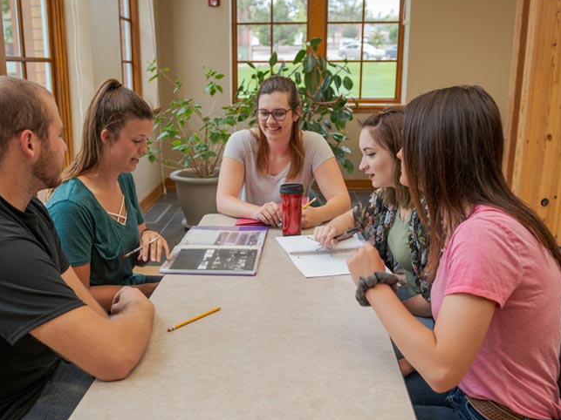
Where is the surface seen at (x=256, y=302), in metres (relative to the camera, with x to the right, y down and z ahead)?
(-0.06, 0.23, 1.54)

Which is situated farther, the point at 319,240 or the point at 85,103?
the point at 85,103

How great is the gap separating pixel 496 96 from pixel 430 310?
5.06 metres

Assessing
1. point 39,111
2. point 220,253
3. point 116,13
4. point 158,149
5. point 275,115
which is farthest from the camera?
point 158,149

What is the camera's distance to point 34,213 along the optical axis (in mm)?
1464

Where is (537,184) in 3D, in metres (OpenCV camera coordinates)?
(1.53, -0.15, 3.93)

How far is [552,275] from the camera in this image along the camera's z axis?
4.11ft

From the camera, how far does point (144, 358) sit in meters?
1.24

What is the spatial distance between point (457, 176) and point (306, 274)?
0.58 m

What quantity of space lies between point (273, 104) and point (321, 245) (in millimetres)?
825

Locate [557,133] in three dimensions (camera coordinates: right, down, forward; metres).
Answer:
(1.60, -0.44, 3.85)

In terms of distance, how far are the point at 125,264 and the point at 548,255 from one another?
1.35m

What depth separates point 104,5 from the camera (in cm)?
432

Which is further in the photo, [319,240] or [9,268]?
[319,240]

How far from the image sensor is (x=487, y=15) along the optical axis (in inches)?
249

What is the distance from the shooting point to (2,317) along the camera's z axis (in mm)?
1127

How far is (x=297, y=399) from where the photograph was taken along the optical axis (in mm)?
1085

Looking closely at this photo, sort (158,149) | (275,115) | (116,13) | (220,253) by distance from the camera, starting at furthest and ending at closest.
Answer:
(158,149) → (116,13) → (275,115) → (220,253)

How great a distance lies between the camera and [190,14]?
248 inches

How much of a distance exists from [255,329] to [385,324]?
0.29 m

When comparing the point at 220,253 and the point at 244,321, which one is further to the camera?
the point at 220,253

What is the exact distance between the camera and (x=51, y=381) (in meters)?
1.41

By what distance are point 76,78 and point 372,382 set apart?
10.2ft
